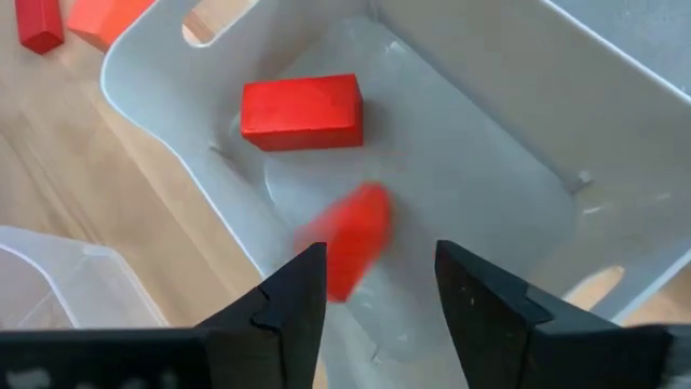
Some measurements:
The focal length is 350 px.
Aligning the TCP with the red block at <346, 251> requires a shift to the left.
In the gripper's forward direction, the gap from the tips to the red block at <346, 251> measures 5.1 cm.
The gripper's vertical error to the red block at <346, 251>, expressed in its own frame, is 2.8 cm down.
